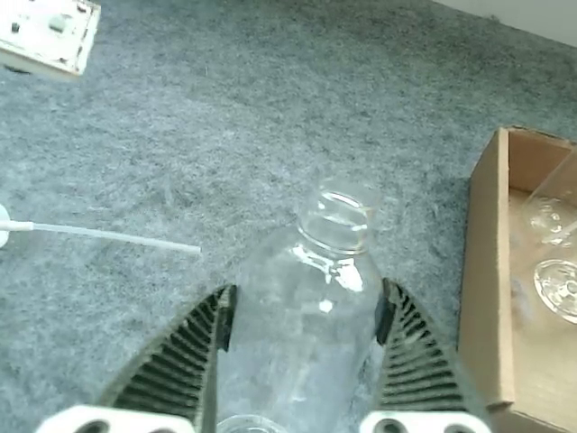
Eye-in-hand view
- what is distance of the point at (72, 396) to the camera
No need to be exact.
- Roughly 167 mm
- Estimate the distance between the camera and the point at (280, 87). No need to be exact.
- Roughly 293 mm
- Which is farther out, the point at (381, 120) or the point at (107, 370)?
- The point at (381, 120)
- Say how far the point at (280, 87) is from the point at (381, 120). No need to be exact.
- Roughly 76 mm
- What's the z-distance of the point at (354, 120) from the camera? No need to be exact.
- Roughly 281 mm
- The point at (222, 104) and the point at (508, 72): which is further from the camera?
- The point at (508, 72)
